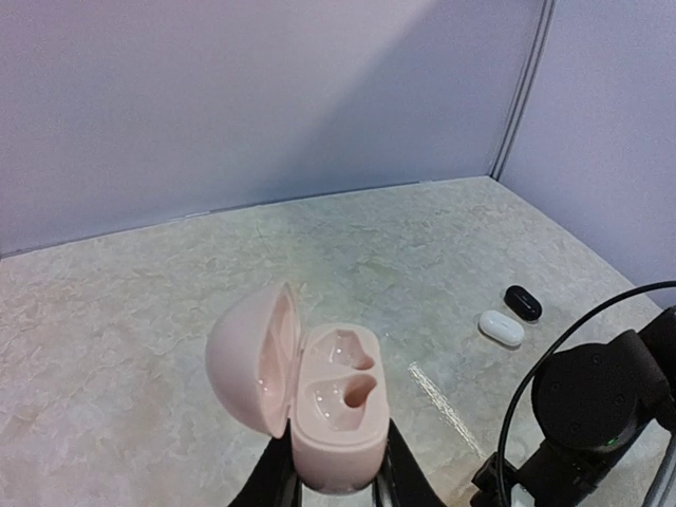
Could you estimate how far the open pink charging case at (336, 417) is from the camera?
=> 7.1 centimetres
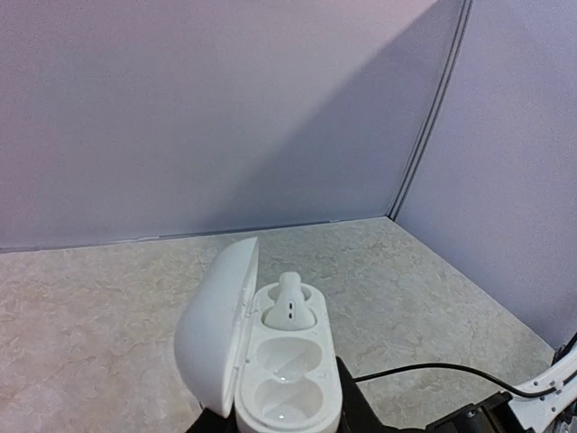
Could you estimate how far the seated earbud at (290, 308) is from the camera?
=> 8.6 centimetres
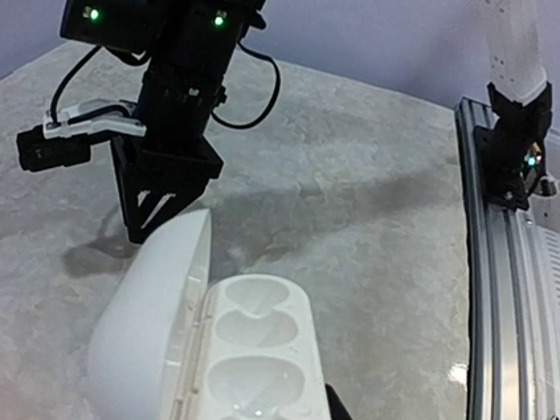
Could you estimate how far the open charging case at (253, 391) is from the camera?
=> 6.7 centimetres
